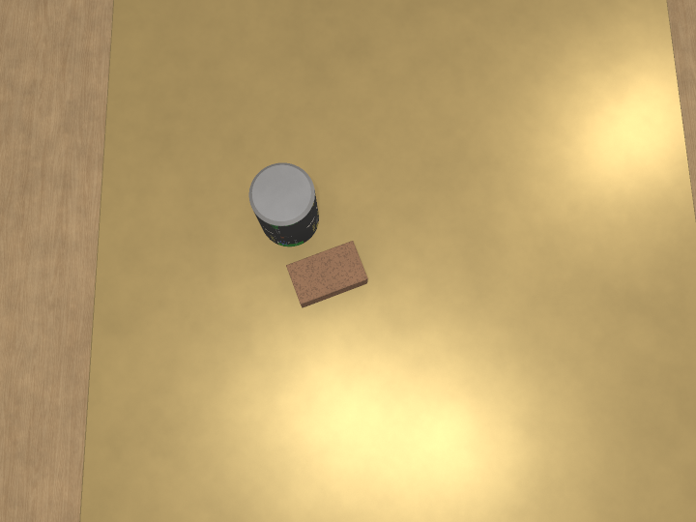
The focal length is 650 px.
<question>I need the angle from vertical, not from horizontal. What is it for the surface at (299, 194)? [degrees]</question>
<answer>90°</answer>
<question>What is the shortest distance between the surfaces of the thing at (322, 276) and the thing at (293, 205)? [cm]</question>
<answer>2.5 centimetres</answer>
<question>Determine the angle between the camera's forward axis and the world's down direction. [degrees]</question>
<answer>12°</answer>
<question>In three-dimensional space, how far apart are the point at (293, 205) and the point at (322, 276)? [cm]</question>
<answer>10.5 centimetres</answer>
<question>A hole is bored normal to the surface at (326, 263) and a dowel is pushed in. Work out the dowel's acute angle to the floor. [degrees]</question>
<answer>90°</answer>
